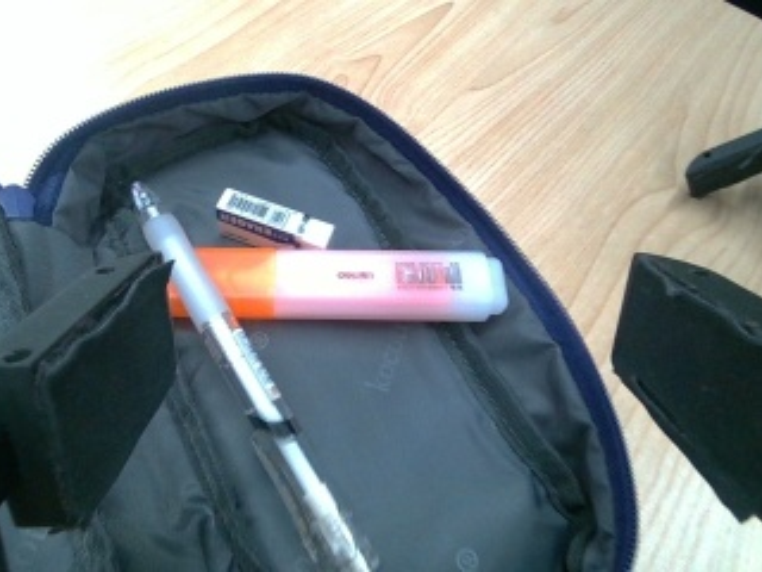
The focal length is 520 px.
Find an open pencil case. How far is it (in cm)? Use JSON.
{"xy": [522, 465], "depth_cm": 16.8}
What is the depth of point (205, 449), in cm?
16.1
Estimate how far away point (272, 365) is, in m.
0.177
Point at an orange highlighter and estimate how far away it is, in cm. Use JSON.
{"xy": [358, 284], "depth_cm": 17.6}
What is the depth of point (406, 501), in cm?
16.0
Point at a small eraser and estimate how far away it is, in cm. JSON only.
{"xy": [277, 220], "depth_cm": 18.6}
